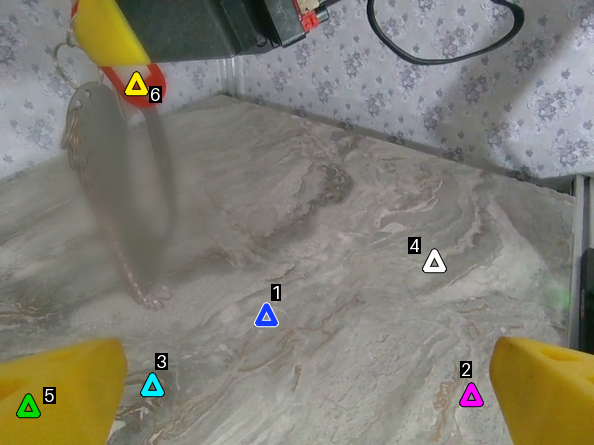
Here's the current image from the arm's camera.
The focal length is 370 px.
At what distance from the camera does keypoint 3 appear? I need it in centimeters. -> 29.8
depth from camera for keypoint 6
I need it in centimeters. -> 16.2
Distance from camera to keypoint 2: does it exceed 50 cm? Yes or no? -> No.
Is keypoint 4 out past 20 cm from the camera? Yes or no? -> Yes.
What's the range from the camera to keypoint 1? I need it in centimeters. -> 35.6
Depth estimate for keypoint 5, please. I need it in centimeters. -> 6.3
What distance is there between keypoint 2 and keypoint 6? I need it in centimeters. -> 32.7
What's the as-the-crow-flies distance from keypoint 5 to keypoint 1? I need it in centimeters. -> 29.9
